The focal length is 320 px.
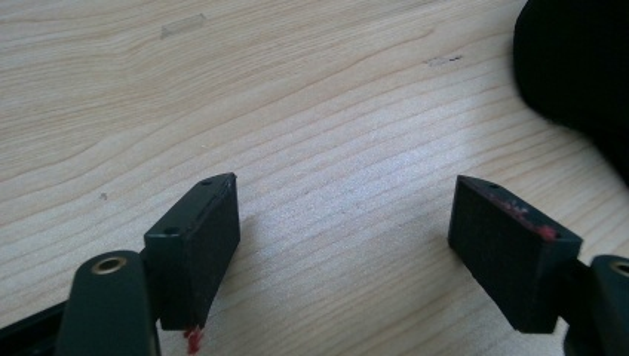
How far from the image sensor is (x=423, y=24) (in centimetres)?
15.8

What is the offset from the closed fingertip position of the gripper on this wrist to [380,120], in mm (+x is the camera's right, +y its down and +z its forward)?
(16, -29, 16)

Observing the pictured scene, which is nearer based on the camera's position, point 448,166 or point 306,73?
point 448,166

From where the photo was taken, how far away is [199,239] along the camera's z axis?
0.07 m

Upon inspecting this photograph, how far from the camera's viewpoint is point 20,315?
0.09m

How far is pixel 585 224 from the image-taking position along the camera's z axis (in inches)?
4.28

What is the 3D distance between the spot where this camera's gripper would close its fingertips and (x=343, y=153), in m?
0.02

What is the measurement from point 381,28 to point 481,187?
0.352ft

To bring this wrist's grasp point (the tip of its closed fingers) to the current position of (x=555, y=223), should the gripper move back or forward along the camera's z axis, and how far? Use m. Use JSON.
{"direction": "back", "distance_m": 0.048}

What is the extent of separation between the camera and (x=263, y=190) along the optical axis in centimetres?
11.3

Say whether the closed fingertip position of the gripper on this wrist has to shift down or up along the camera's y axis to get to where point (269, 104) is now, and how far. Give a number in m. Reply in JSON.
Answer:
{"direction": "up", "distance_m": 0.037}

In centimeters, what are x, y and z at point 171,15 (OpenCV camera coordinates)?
(-7.1, -8.1, 16.0)

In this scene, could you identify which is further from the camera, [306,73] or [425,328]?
[306,73]

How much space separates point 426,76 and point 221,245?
4.48 inches

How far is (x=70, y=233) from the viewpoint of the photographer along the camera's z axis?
104 millimetres

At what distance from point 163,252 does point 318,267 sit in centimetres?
5.2

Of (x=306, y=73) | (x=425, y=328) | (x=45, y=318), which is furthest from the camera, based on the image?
(x=306, y=73)

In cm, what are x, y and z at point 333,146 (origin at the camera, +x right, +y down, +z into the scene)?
(0.8, -1.2, 12.3)

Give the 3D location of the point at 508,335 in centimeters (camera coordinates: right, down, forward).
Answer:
(5.6, 4.6, 9.2)

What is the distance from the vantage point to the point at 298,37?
0.500 feet

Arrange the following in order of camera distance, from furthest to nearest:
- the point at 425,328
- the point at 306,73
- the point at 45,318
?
the point at 306,73, the point at 425,328, the point at 45,318

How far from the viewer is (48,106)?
0.13 metres

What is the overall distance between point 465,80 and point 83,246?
15.9 cm

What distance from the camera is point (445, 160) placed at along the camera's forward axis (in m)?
0.12

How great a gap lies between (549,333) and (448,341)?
1.26 inches

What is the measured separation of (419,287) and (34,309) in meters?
0.11

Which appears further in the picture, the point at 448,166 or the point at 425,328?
the point at 448,166
